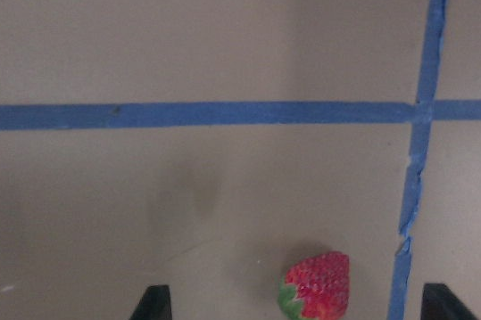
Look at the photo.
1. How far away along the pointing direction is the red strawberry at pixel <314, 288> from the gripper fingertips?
0.9 inches
